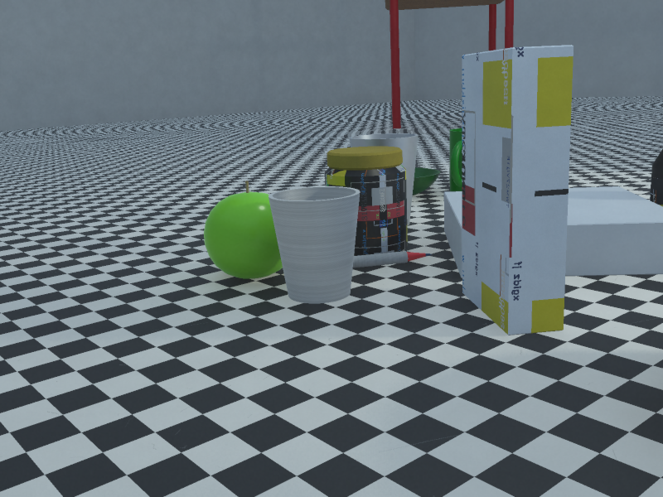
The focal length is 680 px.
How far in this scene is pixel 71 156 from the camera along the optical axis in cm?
186.8

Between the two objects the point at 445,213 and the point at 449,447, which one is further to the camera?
the point at 445,213

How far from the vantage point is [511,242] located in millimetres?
422

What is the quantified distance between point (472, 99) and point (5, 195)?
966 millimetres

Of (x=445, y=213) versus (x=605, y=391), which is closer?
(x=605, y=391)

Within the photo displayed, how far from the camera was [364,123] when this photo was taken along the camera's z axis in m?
2.799

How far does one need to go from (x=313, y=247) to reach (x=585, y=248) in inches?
8.81

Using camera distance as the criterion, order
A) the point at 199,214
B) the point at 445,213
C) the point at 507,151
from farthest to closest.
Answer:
the point at 199,214, the point at 445,213, the point at 507,151

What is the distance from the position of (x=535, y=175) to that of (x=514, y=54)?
2.87 inches

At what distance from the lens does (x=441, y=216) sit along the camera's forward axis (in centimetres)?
82.4

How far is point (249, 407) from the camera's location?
356mm

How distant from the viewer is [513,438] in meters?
0.313

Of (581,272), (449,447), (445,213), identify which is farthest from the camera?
(445,213)

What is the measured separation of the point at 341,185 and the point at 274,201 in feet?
0.424

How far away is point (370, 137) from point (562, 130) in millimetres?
406

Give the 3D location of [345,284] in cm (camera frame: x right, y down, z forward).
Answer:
(1.1, 2.8, 52.4)

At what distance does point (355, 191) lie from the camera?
524mm

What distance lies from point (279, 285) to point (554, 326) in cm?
23.0

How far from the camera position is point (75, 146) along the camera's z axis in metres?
2.263

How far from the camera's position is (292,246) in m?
0.508

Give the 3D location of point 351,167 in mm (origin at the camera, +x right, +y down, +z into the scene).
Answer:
(18, -73, 616)

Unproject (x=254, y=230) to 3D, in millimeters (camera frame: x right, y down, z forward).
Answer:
(-63, -14, 555)
